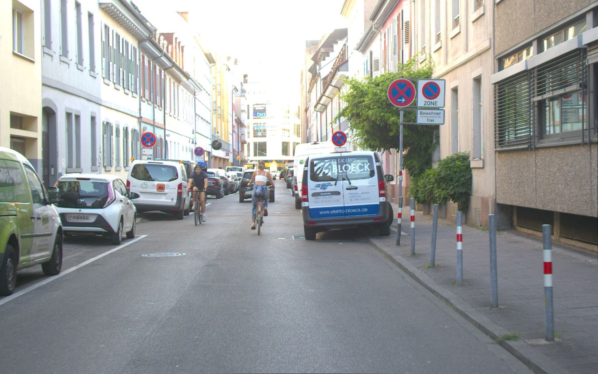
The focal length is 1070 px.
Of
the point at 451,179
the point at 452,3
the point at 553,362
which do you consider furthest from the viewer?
the point at 452,3

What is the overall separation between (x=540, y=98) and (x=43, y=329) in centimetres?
1172

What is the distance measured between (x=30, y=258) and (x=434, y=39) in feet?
76.9

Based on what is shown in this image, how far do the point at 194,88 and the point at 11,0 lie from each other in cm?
5160

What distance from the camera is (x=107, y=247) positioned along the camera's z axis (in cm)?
2081

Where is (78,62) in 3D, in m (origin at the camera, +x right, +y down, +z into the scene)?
(-7.19, -3.95, 35.03)

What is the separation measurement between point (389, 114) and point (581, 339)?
22.3 metres

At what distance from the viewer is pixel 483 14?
25.1m

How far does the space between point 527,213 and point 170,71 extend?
141 ft

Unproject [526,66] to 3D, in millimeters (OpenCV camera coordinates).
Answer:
(4281, -2165, 19941)

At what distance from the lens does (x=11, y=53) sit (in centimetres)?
2609

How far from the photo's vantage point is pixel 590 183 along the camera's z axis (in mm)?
16134

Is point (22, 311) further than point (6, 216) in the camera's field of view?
No

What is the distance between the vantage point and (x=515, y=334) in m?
9.42

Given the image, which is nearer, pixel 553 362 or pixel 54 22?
pixel 553 362

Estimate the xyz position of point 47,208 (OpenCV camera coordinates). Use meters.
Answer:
(-3.35, 0.34, 14.31)

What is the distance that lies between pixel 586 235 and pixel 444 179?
27.7 feet

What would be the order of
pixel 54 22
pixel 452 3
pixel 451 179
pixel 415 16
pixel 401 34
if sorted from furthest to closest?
pixel 401 34 → pixel 415 16 → pixel 54 22 → pixel 452 3 → pixel 451 179

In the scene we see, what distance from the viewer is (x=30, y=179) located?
45.1 ft

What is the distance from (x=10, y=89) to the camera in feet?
85.5

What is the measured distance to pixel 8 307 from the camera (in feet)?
38.0

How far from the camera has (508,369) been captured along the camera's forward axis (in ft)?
26.3

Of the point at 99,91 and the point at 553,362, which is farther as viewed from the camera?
the point at 99,91
